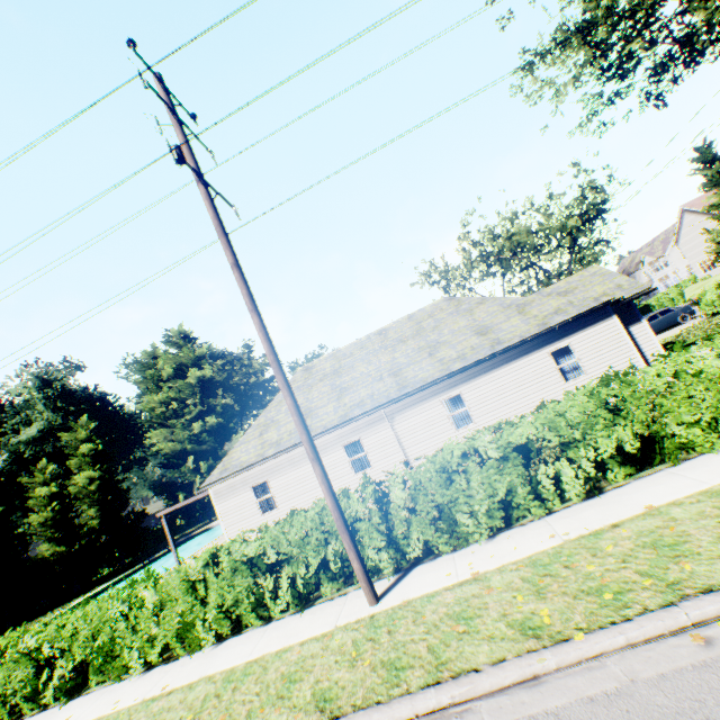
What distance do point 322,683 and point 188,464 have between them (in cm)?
4320

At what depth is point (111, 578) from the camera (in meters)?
29.6

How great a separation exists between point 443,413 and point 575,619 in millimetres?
12245

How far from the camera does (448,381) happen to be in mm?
16203

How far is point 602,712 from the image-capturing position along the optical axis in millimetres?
3018

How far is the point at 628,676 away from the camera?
3.21 metres

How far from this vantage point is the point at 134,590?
8.12 metres

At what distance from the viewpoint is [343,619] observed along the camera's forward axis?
6.21 m

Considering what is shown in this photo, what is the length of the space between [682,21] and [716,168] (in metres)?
28.8

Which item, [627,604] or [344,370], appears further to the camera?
[344,370]

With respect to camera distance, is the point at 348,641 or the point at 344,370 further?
the point at 344,370

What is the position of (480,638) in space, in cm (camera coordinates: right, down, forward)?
(145, 333, 430)

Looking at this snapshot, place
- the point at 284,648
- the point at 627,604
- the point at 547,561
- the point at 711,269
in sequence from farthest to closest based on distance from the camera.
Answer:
the point at 711,269, the point at 284,648, the point at 547,561, the point at 627,604

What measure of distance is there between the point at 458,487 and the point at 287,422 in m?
13.2

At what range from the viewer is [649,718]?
2.82m

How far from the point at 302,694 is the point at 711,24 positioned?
775 inches

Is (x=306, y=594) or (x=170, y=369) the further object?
(x=170, y=369)

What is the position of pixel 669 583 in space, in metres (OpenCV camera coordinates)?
(3.32, 2.39, 3.86)

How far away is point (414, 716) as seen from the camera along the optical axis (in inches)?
149

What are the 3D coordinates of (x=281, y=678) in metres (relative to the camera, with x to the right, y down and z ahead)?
(-1.15, 4.69, 5.30)

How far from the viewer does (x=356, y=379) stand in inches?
747

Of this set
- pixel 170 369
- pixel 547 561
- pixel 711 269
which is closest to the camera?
pixel 547 561

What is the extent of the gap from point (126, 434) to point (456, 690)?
67.7 meters
